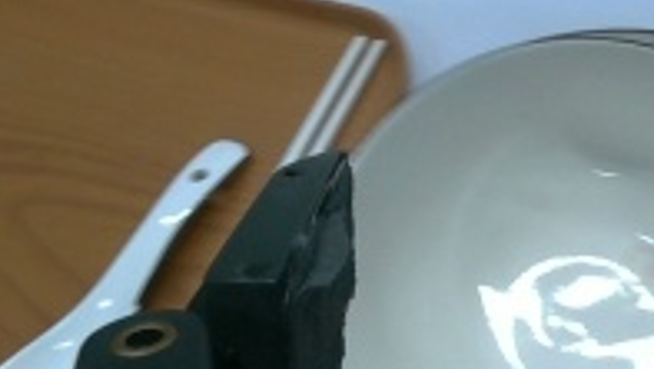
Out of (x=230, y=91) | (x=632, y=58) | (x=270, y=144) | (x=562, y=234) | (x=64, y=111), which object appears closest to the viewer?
(x=632, y=58)

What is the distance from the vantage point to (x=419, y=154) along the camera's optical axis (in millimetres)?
193

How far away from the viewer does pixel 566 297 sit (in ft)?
0.628

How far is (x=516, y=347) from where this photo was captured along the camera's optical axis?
0.191 meters

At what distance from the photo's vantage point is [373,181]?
18.6 centimetres

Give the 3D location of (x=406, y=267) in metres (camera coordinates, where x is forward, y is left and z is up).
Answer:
(0.197, -0.022, -0.023)

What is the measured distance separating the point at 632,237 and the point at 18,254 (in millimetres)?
230

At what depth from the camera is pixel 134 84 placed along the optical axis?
12.85 inches

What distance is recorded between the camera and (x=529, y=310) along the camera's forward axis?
0.636 feet

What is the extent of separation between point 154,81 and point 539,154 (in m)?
0.188

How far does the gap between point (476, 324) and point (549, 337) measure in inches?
0.80

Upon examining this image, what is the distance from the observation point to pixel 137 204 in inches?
11.52

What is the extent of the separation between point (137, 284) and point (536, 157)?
0.466 feet

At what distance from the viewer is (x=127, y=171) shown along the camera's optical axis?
0.303 metres

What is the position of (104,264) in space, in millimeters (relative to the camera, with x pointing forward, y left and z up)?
(284, 79, -29)

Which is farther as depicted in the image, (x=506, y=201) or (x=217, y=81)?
(x=217, y=81)

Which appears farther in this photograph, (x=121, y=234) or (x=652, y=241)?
(x=121, y=234)

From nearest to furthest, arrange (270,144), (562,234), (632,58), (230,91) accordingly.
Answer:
(632,58) < (562,234) < (270,144) < (230,91)

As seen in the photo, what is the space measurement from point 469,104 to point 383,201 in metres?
0.034

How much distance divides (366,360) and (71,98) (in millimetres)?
215

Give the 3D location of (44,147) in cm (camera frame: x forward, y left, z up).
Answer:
(32.6, 11.5, 1.6)

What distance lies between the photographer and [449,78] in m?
0.184

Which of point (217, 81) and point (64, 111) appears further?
point (64, 111)
